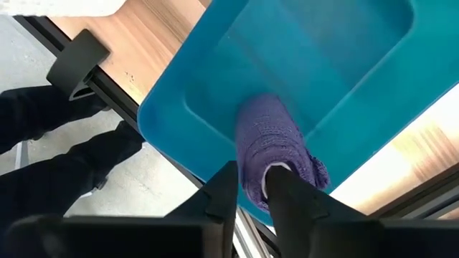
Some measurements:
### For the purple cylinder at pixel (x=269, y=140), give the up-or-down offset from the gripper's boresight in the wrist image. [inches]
0.4 up

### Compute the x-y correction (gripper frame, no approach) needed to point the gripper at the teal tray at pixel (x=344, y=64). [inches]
3.1 right / 1.6 up

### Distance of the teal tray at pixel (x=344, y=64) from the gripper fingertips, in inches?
5.1

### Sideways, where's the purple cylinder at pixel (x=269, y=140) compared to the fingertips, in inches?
0.4 right

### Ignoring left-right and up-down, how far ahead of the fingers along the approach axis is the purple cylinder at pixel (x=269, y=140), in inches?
0.4

